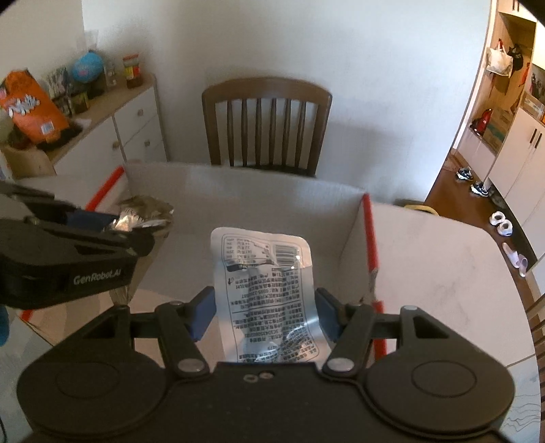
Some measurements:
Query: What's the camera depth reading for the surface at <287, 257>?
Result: roughly 142 mm
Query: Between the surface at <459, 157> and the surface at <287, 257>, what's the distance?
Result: roughly 2994 mm
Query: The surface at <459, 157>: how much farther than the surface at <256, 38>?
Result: roughly 1402 mm
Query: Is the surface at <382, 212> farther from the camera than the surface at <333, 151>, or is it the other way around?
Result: the surface at <333, 151>
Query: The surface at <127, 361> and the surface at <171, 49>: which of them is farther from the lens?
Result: the surface at <171, 49>
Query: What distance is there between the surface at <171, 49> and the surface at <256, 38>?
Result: roughly 329 mm
